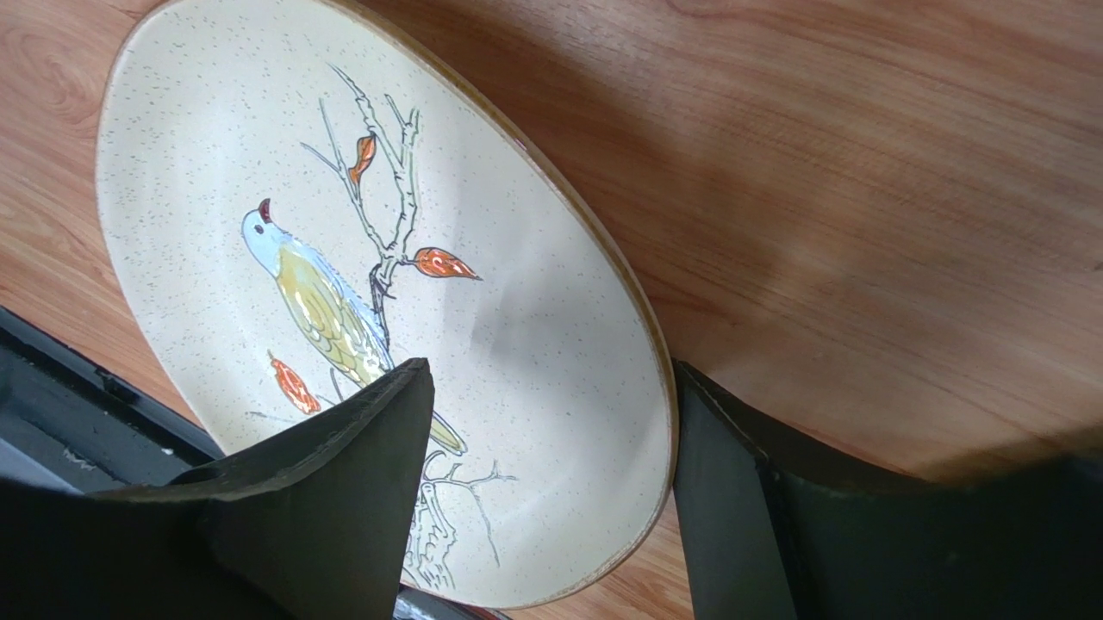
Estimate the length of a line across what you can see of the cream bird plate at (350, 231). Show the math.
Actual size ≈ 18.3 cm
Edges: (125, 44), (631, 550)
Size in pixels = √((631 - 125)² + (550 - 44)²) = 716 px
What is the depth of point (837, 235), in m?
0.120
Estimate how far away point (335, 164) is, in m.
0.151
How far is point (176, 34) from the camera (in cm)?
13.6
